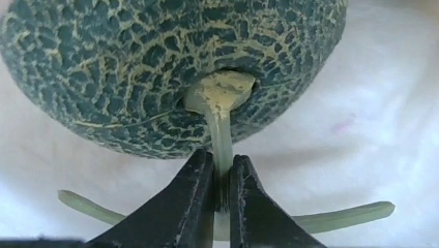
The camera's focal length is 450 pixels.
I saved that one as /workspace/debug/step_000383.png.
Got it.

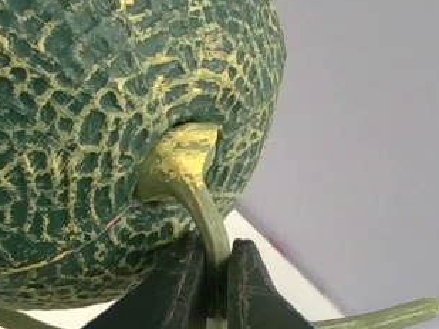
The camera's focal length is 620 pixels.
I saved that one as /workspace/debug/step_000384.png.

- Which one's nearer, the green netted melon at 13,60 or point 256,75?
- The green netted melon at 13,60
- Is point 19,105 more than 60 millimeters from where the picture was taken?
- Yep
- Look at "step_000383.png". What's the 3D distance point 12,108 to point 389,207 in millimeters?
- 194 millimeters
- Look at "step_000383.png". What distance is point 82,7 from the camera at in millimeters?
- 97 millimeters
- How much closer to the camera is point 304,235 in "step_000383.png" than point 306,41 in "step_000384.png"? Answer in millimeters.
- 502 millimeters
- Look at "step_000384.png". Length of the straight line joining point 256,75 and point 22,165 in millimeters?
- 51 millimeters
